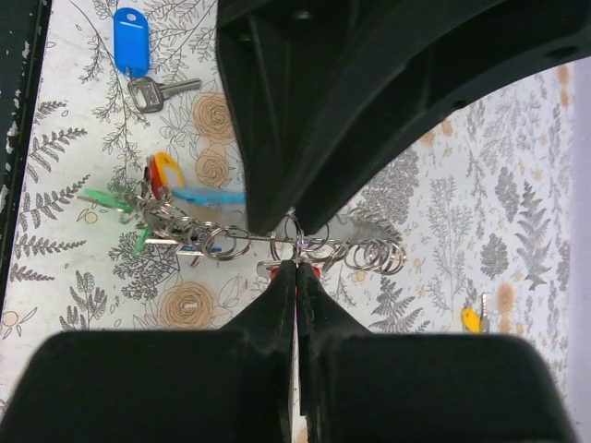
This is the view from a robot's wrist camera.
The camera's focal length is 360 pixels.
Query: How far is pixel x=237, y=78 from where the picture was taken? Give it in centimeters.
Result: Roughly 13.4cm.
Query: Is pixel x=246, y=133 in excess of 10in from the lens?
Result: Nope.
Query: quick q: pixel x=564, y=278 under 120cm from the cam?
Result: Yep.
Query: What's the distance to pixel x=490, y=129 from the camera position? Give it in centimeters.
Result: Estimated at 46.4cm.
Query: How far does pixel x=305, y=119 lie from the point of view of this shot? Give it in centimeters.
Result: Roughly 11.5cm.
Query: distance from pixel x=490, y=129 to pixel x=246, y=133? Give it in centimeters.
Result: The distance is about 43.0cm.
